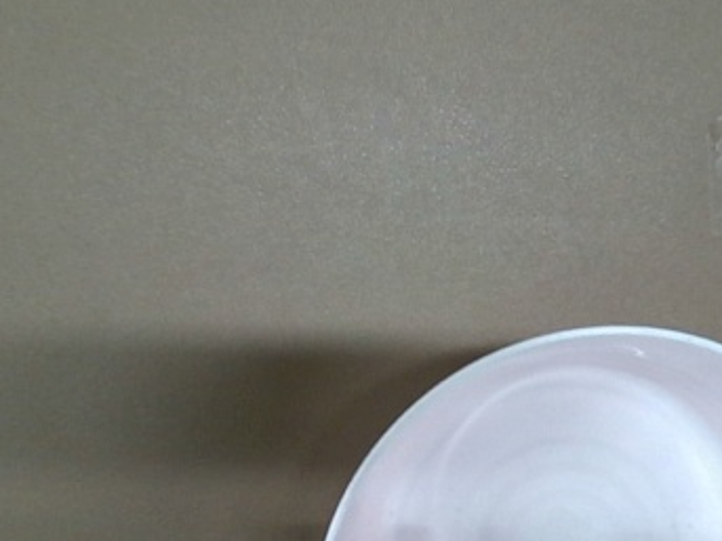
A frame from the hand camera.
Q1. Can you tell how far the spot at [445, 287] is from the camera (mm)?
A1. 199

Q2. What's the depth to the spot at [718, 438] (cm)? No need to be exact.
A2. 18

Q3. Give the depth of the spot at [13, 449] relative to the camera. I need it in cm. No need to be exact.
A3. 20

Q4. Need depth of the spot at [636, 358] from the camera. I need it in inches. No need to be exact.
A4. 7

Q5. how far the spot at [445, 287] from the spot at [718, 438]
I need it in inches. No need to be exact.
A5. 3

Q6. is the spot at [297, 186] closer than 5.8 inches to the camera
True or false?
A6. False.

